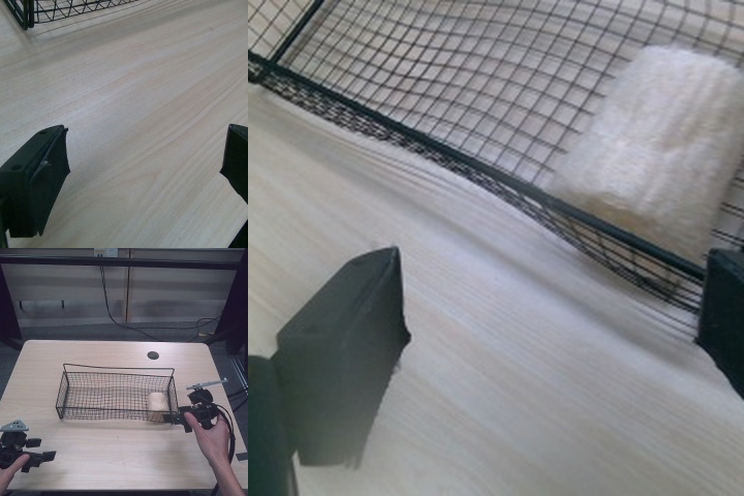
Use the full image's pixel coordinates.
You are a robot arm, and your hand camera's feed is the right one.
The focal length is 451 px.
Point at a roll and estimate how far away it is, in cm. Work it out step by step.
Pixel: (668, 145)
Edge pixels: (599, 110), (735, 175)
Span in pixels = √((735 − 599)² + (175 − 110)²) = 151 px
True span ≈ 5.8 cm
Distance from the camera = focal length × true span ÷ span in pixels = 451 × 5.8 ÷ 151 = 17.3 cm
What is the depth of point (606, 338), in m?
0.204
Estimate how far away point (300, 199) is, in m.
0.296
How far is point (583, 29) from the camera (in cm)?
26.7
